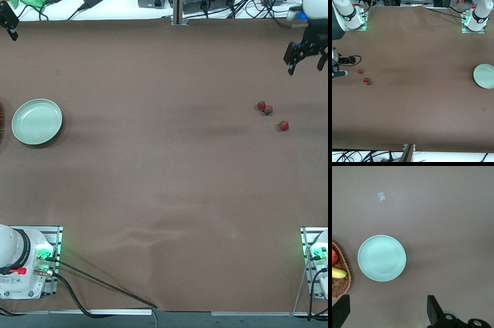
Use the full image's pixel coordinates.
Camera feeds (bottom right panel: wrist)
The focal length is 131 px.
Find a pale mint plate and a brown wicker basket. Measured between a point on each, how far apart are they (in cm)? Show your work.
Pale mint plate: at (382, 258), depth ≈ 55.5 cm
Brown wicker basket: at (339, 288), depth ≈ 56.9 cm
Offset across the image ≈ 23.4 cm
Depth offset = 56.9 − 55.5 = 1.4 cm
Straight-line distance = √(offset across the image² + depth offset²) = √(23.4² + 1.4²) = 23.4 cm
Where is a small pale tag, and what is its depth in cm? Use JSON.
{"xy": [381, 196], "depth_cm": 50.9}
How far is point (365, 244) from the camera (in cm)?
53.0
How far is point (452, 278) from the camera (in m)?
0.581
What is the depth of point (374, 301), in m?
0.602
